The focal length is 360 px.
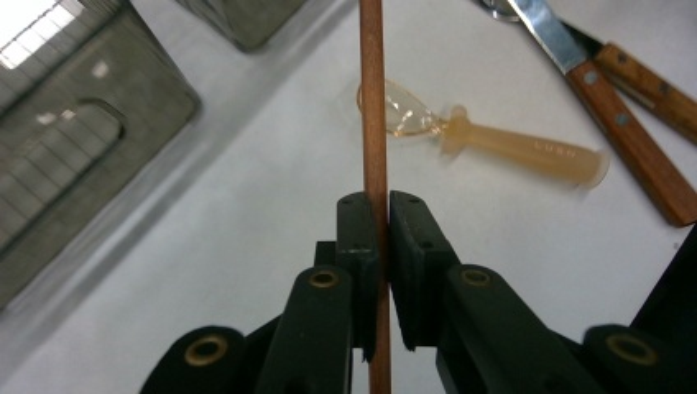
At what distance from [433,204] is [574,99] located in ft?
0.340

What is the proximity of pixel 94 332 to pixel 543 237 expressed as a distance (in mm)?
225

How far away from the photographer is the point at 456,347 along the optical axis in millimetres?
68

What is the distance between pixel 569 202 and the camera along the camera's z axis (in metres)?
0.187

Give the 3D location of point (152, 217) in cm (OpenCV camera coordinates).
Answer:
(-9.9, 1.0, 17.9)

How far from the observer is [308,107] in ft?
0.638

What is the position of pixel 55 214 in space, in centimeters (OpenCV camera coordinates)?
(-12.5, 0.7, 15.1)

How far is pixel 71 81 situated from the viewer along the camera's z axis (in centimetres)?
11.8

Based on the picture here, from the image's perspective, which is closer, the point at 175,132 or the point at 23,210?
the point at 23,210

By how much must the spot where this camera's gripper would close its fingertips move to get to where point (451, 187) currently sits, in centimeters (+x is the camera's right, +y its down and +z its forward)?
(4.4, -1.2, 7.3)

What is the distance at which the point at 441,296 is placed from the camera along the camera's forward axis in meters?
0.075

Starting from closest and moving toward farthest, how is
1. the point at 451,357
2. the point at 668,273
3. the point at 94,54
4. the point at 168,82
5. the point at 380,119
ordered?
1. the point at 451,357
2. the point at 380,119
3. the point at 94,54
4. the point at 168,82
5. the point at 668,273

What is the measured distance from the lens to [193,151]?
187 mm

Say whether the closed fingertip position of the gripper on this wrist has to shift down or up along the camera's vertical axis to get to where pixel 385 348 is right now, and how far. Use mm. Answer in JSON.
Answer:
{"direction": "down", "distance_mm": 32}

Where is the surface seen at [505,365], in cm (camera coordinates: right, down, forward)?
(2.1, 2.3, 4.8)

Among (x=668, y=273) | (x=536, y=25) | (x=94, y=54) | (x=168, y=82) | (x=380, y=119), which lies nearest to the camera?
(x=380, y=119)

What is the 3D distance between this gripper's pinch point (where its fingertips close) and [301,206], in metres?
0.077

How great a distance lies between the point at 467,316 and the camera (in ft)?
0.198

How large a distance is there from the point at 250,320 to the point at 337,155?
9.3 centimetres

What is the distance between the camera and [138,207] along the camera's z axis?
0.180 meters

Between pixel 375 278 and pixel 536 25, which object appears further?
pixel 536 25

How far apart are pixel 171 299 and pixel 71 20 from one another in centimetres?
12.1

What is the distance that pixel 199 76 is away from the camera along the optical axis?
196mm

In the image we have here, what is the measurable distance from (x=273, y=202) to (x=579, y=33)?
19.3 centimetres

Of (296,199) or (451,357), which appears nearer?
(451,357)

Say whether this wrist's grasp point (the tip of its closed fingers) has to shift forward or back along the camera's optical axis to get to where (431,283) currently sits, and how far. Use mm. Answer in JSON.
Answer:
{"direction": "back", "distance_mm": 39}

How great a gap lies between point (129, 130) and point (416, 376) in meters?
0.172
